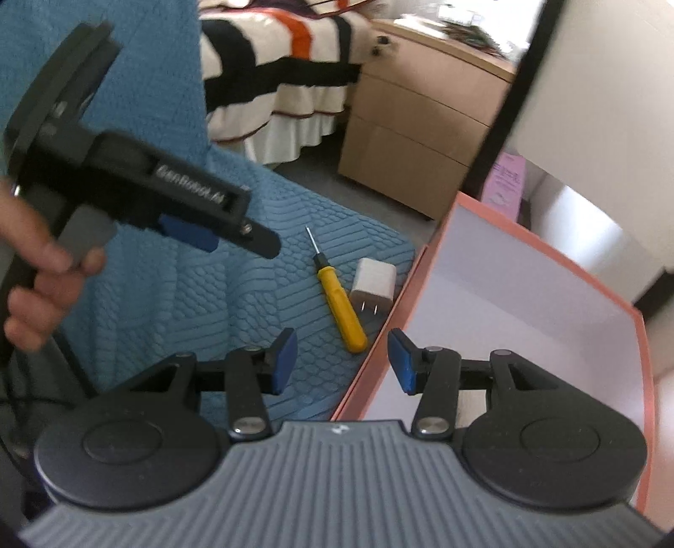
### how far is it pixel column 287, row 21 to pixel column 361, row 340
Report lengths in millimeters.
approx. 692 mm

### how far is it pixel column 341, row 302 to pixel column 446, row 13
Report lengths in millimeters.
approx. 974 mm

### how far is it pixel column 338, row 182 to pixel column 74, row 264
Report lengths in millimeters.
approx. 1011 mm

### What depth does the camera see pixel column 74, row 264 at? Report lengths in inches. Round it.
approx. 5 in

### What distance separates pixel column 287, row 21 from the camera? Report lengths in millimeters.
approx. 548 mm

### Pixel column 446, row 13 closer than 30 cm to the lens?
no

